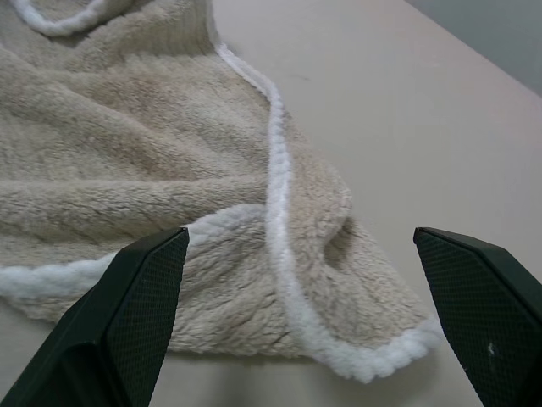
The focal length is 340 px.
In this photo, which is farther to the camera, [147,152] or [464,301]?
[147,152]

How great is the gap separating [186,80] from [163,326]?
0.171 meters

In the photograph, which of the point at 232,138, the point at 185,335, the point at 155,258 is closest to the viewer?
the point at 155,258

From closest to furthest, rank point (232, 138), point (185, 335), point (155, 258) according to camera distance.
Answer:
1. point (155, 258)
2. point (185, 335)
3. point (232, 138)

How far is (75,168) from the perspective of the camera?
147 mm

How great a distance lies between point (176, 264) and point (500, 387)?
78 millimetres

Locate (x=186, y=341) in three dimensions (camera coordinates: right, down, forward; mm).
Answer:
(-30, 52, 126)

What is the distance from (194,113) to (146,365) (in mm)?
149

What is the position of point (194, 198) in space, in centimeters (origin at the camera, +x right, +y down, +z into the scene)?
(-2.9, -0.2, 13.8)

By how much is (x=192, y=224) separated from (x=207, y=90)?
11.0cm

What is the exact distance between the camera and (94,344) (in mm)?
56

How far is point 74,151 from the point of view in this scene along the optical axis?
6.02 inches

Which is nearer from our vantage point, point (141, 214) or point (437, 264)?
point (437, 264)

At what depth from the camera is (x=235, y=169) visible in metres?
0.173

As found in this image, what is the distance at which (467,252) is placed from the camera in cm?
7.6

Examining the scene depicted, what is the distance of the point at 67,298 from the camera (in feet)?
0.380

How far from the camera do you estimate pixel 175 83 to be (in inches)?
8.09

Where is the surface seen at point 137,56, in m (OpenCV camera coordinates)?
(-0.081, -0.092, 0.210)

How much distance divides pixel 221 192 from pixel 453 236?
0.090 m

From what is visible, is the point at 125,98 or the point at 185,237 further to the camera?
the point at 125,98

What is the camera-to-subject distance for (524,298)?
6.1 centimetres

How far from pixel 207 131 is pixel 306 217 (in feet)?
0.279

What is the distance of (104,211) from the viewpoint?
126mm
